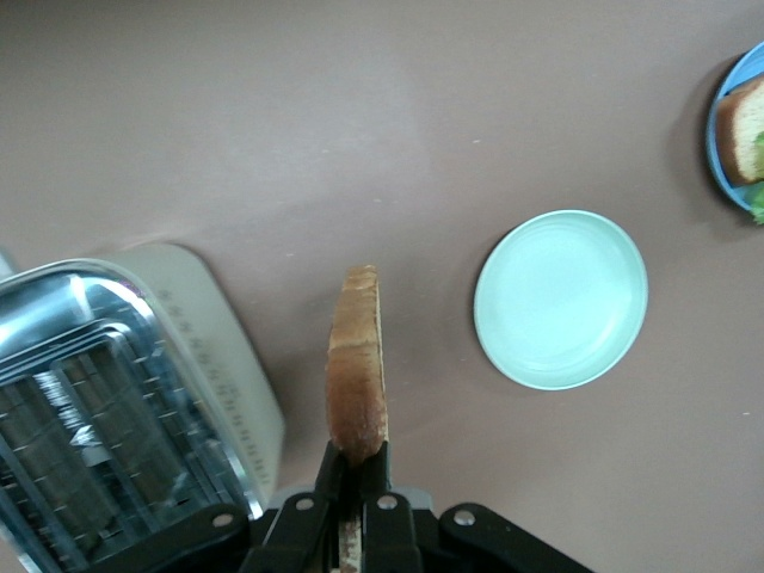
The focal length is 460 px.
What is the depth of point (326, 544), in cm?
11.5
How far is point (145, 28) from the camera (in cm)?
42.1
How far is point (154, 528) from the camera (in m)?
0.31
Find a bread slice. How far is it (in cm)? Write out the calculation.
Position in the image: (741, 108)
Edge pixels: (740, 86), (740, 185)
Apparent size = 185 − 86 = 99 px
Actual size ≈ 10.1 cm
Distance from the camera = focal length × actual size / apparent size = 460 × 10.1 / 99 = 46.9 cm
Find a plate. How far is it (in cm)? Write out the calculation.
Position in the image: (561, 293)
Edge pixels: (561, 210), (561, 388)
Apparent size = 388 − 210 = 178 px
Actual size ≈ 19.9 cm
Distance from the camera = focal length × actual size / apparent size = 460 × 19.9 / 178 = 51.4 cm
